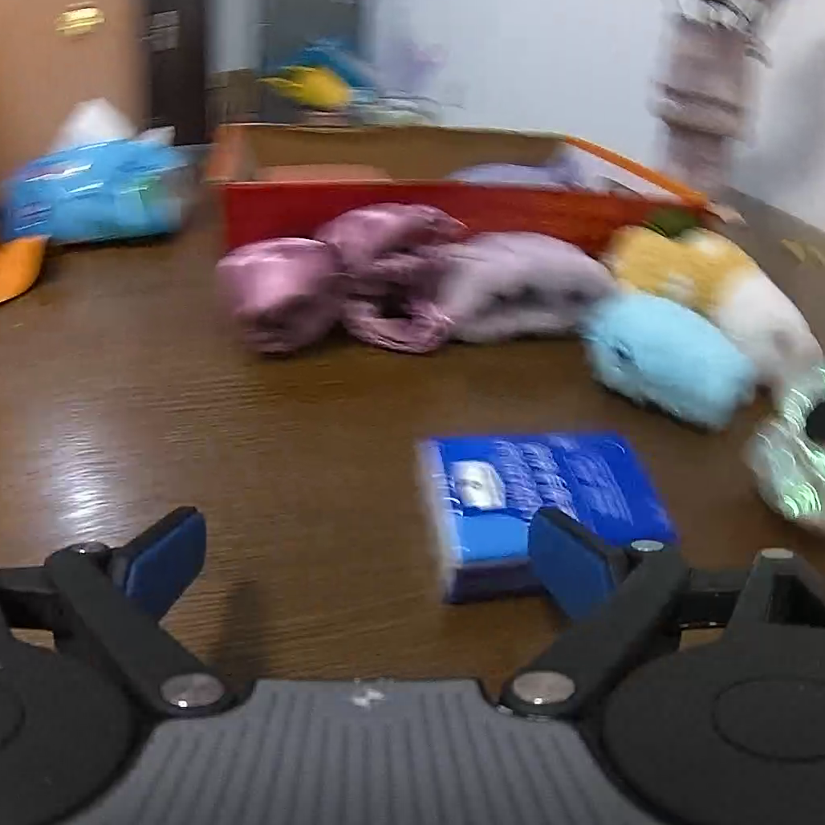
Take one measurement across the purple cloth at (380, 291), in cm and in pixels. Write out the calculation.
Real span ≈ 6.9 cm
Edge pixels: (373, 344), (394, 204)
Span in the image = √((394 − 373)² + (344 − 204)²) = 142 px
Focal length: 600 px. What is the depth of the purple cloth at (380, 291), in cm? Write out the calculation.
Depth = focal length × real span / span in the image = 600 × 6.9 / 142 = 29.2 cm
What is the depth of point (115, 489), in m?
0.200
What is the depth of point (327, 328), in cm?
29.0
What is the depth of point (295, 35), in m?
2.662
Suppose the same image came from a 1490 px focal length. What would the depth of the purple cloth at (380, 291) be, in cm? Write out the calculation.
Depth = focal length × real span / span in the image = 1490 × 6.9 / 142 = 72.4 cm
